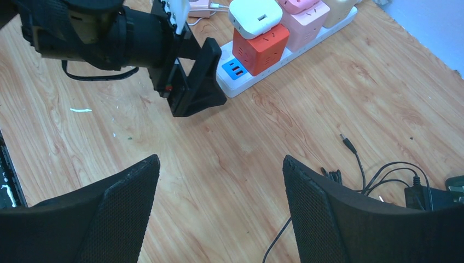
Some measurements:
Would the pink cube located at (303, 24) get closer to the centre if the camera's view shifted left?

No.

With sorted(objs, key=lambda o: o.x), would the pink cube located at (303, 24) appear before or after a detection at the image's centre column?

After.

